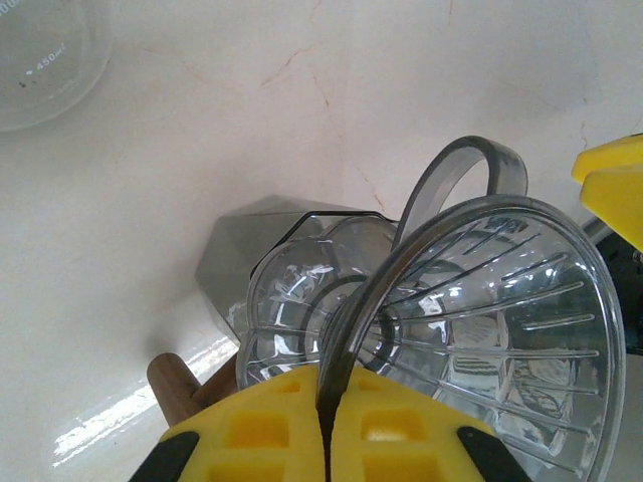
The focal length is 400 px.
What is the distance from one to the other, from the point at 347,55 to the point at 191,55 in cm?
10.0

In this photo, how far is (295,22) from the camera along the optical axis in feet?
0.799

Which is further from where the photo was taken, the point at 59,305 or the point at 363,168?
the point at 363,168

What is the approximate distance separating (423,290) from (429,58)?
0.702 feet

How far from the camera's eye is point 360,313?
8.2 cm

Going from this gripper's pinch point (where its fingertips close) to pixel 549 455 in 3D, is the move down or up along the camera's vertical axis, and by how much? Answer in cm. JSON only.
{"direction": "down", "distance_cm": 3.4}

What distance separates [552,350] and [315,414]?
0.098 meters

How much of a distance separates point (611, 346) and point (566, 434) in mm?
32

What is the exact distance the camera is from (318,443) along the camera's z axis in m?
0.060

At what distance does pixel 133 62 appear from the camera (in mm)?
207

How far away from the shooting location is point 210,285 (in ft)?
0.770

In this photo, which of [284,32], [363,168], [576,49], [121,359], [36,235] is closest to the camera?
[36,235]

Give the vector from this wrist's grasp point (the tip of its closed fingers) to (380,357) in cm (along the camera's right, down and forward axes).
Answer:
(2.2, 1.4, 6.9)

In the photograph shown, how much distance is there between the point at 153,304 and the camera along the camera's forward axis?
0.222 m

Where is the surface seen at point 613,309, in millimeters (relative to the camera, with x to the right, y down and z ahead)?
(86, 21, 116)

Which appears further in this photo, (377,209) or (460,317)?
(377,209)

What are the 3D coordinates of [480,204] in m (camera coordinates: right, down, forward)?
(0.039, -0.009, 0.098)

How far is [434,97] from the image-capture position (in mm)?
294

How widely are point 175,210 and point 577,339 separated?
0.648ft

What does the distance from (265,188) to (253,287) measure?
0.357ft

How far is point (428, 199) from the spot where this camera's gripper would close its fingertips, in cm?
7.1

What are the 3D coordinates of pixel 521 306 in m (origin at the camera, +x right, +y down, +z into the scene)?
(0.067, 0.022, 0.132)

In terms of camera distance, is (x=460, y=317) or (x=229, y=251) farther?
(x=229, y=251)

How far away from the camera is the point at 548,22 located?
33.9cm

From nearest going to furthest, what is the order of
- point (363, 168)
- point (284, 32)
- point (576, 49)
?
1. point (284, 32)
2. point (363, 168)
3. point (576, 49)

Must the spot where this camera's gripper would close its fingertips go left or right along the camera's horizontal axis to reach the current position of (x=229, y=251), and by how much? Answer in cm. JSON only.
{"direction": "left", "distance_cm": 5.7}

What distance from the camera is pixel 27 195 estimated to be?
19.3 centimetres
